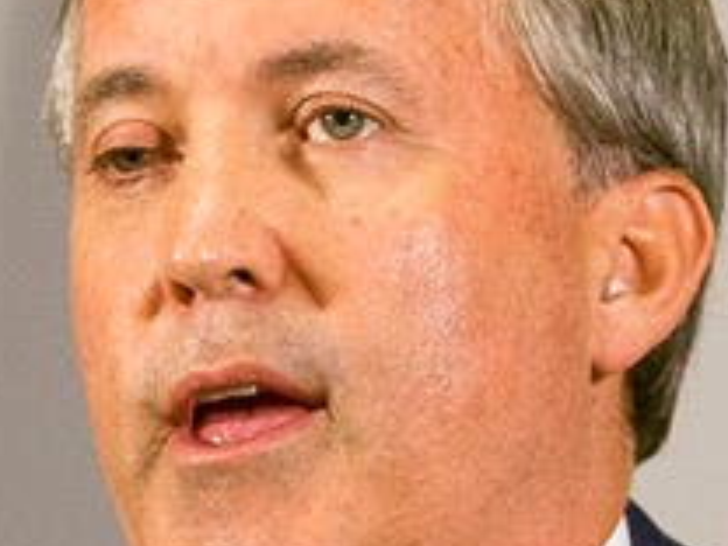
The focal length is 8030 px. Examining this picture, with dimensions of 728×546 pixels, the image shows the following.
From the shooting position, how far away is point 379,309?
4.76 metres

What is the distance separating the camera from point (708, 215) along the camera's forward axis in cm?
526

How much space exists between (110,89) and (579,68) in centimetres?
30

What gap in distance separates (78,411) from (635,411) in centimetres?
195

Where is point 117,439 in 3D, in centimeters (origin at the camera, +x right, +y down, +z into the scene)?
(-15, 10, 488)

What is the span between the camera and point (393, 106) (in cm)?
490

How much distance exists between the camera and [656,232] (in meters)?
5.20

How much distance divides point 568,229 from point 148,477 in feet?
1.24

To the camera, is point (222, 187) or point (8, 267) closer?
point (222, 187)

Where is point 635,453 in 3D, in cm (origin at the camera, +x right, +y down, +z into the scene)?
(18, 12, 531)

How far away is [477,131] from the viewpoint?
4.96 m

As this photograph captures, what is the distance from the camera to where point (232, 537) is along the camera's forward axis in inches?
186

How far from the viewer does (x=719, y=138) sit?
5.35m

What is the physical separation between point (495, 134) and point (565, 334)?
14cm

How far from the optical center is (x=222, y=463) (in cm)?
473

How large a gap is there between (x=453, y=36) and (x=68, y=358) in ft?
7.49

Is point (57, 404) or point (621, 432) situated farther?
point (57, 404)

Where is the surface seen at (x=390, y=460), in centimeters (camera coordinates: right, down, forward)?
(2, 11, 477)

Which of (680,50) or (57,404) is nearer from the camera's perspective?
(680,50)

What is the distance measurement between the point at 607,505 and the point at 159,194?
398 millimetres

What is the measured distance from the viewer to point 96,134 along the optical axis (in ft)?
16.5
